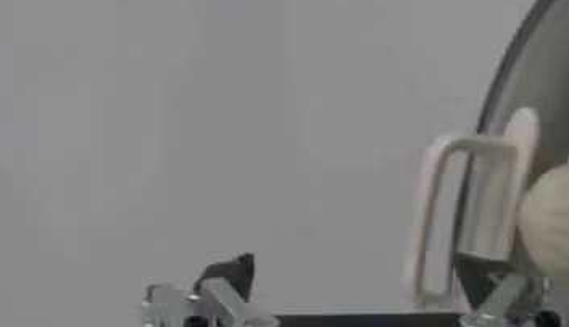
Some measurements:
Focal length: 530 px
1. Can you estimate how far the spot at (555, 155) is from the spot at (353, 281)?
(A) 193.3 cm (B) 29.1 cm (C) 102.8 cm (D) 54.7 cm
(B)
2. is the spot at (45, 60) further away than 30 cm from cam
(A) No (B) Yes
(B)
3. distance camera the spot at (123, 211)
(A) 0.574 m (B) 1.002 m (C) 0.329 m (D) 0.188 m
(A)
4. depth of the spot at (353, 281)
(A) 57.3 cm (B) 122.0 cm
(A)
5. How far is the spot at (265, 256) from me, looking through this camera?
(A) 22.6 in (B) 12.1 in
(A)
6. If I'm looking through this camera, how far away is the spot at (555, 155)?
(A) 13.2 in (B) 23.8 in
(A)
